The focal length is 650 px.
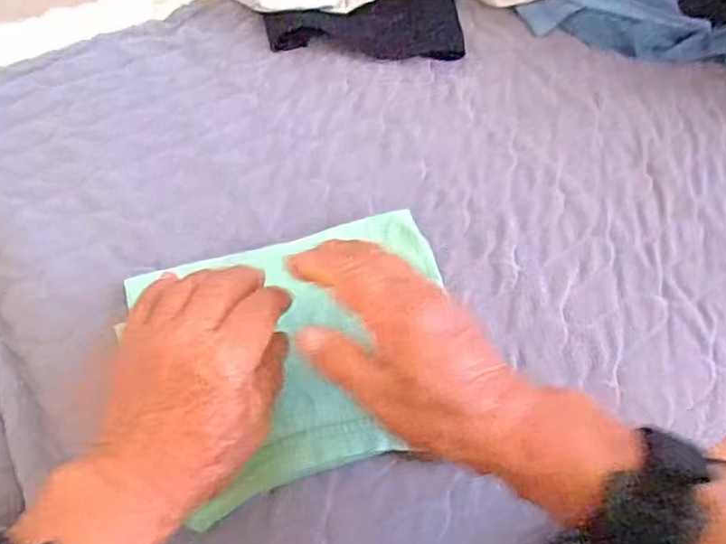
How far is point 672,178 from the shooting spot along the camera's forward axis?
0.52m

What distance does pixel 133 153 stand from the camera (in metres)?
0.47

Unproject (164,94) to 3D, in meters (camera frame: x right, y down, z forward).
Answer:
(-0.157, -0.137, 0.503)

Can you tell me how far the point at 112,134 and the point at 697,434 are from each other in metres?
0.46

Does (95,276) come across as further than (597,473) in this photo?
Yes

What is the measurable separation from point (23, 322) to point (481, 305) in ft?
0.99

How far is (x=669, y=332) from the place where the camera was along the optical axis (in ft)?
1.50

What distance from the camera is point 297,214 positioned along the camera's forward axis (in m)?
0.46

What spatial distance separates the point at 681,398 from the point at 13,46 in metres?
0.55

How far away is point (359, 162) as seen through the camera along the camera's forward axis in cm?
49.3

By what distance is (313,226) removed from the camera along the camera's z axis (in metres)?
0.46

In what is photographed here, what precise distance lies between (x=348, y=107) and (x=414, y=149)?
2.50 inches

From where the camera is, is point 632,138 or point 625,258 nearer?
point 625,258

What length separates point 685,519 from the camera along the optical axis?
260mm

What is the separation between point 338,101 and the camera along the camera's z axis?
0.52 m

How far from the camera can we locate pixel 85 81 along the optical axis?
495 mm

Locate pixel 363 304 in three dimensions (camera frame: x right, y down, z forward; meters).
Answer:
(-0.001, 0.015, 0.296)

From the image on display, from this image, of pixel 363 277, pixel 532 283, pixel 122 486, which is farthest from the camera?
pixel 532 283

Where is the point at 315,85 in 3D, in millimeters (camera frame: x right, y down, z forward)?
(-41, -147, 525)

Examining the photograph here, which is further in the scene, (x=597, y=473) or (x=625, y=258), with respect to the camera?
(x=625, y=258)

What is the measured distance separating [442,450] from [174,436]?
0.12 metres

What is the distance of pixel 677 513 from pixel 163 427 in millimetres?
213

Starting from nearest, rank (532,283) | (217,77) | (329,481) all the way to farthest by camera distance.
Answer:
(329,481)
(532,283)
(217,77)
